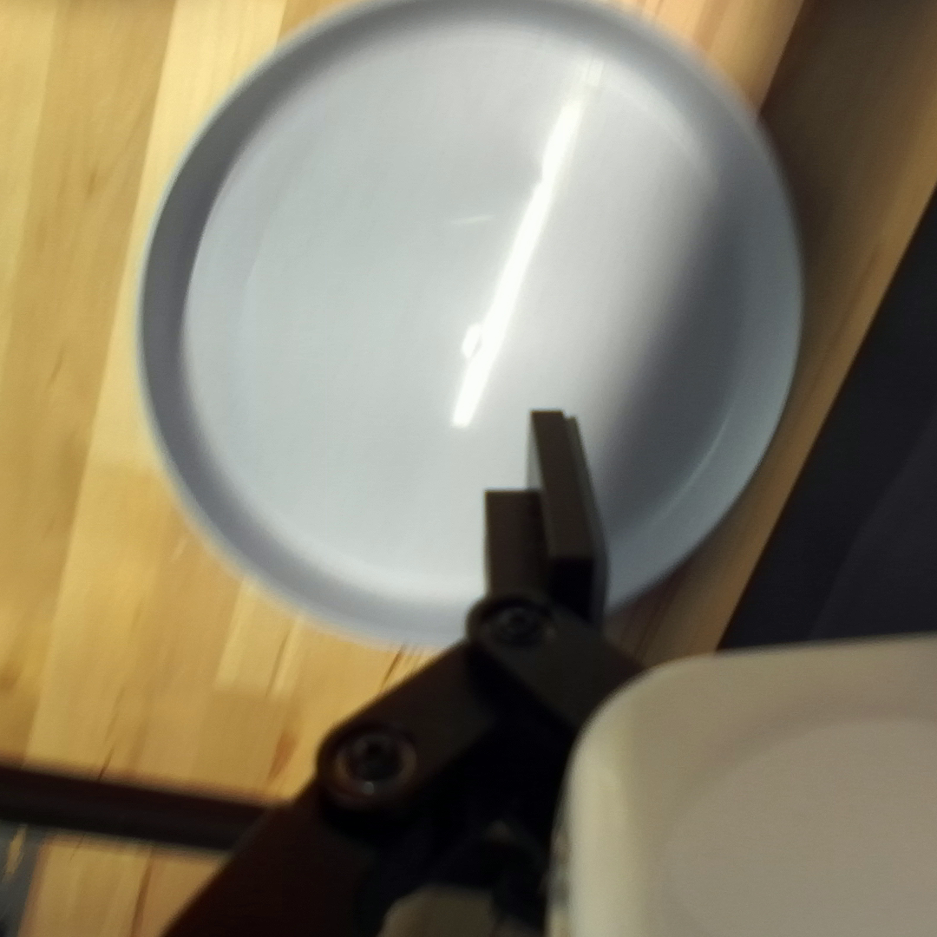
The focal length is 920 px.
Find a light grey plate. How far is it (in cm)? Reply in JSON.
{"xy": [476, 239], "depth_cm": 34.2}
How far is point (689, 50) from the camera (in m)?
0.328
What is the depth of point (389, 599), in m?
0.393
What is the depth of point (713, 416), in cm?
37.6
